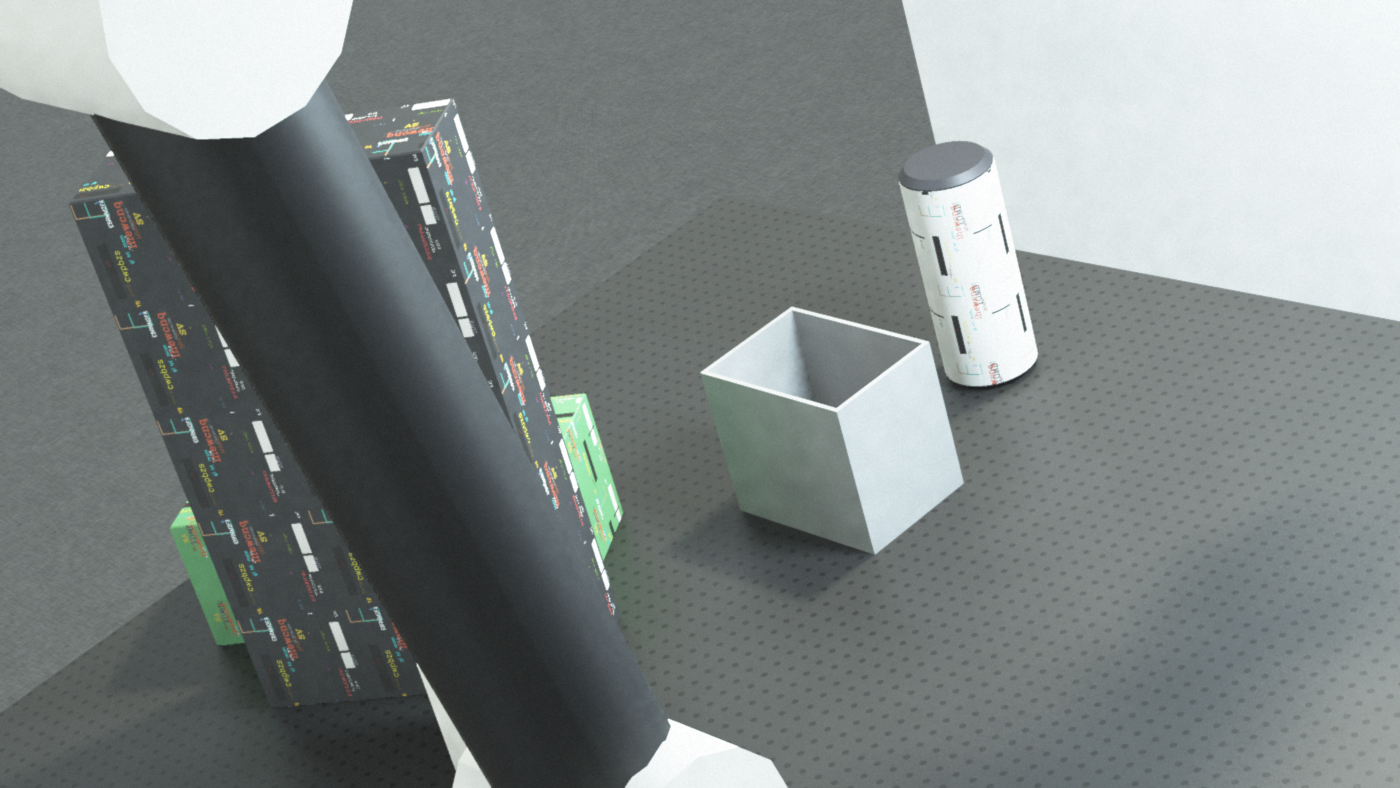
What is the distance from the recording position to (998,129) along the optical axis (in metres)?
2.04

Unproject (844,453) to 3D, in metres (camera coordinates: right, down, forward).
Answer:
(0.074, 0.030, 1.477)

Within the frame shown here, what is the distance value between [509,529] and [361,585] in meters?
0.43

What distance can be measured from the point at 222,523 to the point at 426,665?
1.323ft

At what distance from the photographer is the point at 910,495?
1515mm

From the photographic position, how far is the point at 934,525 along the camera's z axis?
1515 millimetres

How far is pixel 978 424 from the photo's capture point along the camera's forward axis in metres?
1.59

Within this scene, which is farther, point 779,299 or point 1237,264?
point 1237,264

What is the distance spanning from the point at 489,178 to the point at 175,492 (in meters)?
0.85

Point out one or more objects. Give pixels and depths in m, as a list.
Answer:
- can [968,264]: 1.577 m

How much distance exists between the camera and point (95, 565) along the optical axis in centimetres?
368.2

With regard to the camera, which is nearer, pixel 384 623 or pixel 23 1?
pixel 23 1

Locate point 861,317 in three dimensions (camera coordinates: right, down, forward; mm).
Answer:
(97, -46, 1730)

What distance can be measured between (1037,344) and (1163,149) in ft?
1.11

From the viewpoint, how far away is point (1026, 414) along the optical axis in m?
1.59

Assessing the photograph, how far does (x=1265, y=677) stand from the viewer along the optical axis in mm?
1334

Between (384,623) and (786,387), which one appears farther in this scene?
(786,387)

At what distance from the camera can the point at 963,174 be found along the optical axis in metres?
1.56
